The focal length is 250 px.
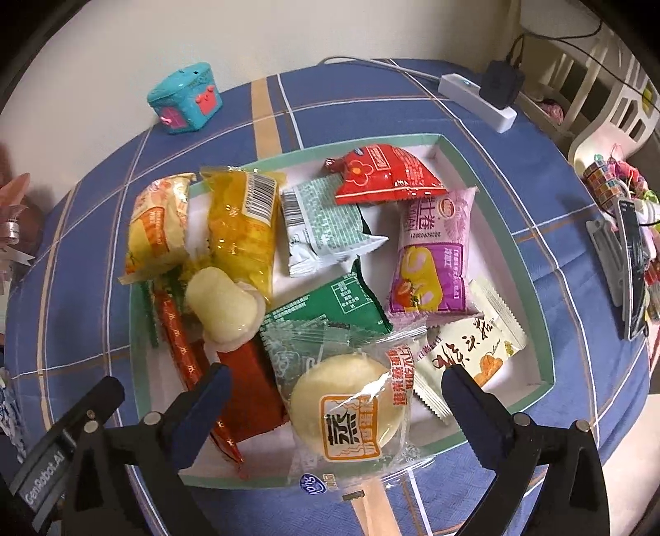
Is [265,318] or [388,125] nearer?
[265,318]

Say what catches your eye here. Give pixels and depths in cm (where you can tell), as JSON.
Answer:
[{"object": "black adapter", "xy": [500, 83]}, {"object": "white power strip", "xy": [474, 98], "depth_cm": 22.6}, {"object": "tray", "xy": [514, 266], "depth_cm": 15.2}]

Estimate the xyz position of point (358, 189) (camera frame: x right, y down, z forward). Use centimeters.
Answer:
(1.5, -6.1, 14.7)

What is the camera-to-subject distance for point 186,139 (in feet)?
0.824

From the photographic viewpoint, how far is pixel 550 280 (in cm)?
16.8

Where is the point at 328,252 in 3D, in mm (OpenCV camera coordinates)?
(-4, -24, 165)

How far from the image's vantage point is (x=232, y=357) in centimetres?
13.7

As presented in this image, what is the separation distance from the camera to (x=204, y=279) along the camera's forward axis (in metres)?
0.125

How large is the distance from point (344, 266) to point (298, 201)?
0.056 meters

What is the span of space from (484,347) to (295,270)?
132mm

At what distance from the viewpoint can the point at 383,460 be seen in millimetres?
93

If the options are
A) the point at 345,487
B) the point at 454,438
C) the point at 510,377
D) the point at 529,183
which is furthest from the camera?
the point at 529,183

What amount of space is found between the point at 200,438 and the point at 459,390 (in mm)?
98

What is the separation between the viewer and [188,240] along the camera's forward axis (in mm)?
194

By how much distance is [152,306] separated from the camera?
0.162 meters

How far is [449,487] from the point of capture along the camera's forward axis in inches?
4.92

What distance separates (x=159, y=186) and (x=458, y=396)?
226 millimetres

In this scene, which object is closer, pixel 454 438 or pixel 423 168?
pixel 454 438
